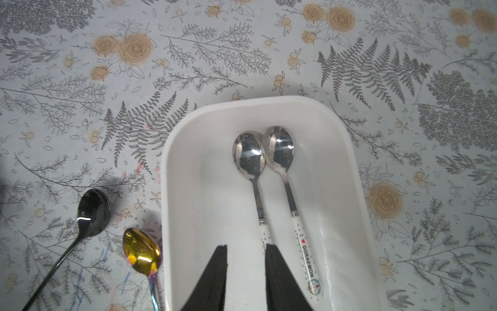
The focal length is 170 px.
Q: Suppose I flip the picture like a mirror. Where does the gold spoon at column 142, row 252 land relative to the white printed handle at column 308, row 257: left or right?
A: right
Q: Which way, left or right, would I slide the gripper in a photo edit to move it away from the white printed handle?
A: left
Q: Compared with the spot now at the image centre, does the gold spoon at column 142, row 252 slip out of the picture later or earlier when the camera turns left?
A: later
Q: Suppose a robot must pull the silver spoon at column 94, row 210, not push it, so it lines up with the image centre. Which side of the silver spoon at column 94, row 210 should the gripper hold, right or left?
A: right
